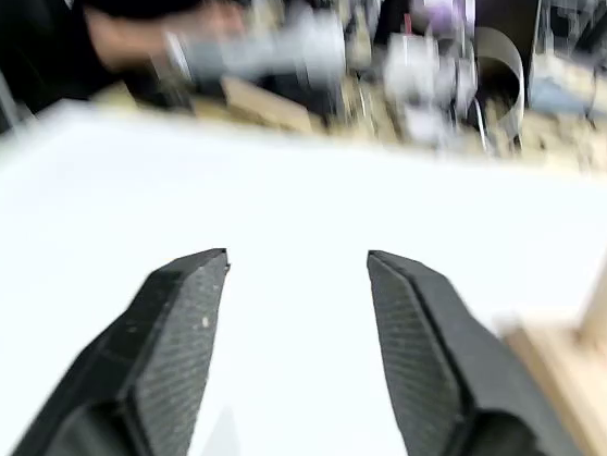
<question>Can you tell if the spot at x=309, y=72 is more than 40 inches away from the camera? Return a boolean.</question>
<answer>False</answer>
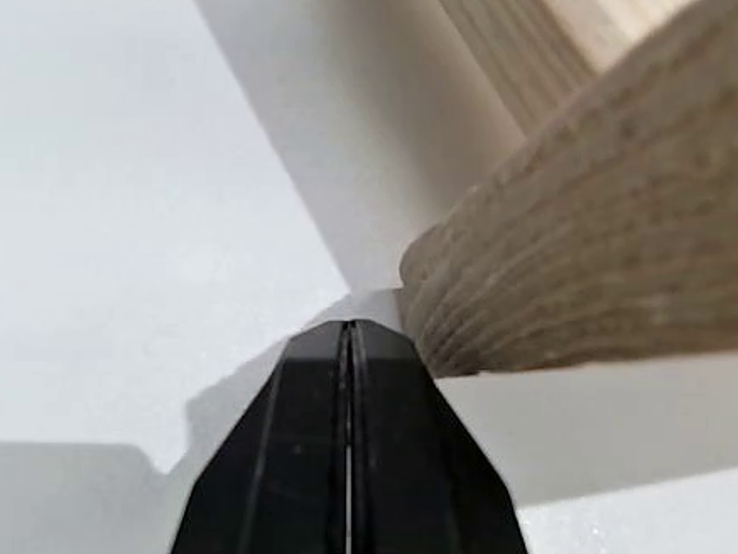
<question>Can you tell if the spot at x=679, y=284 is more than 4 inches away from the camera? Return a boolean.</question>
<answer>False</answer>
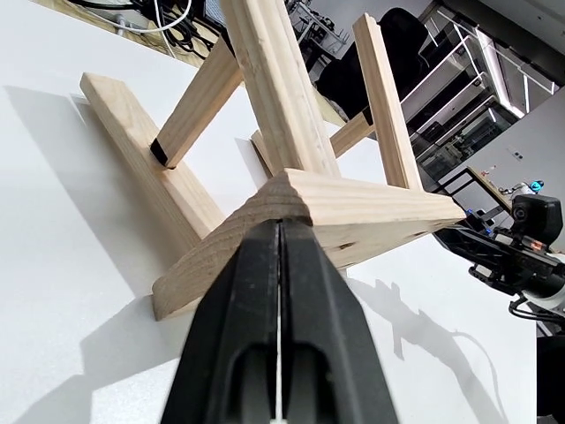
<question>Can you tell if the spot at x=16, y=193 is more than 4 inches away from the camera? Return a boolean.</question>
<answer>True</answer>
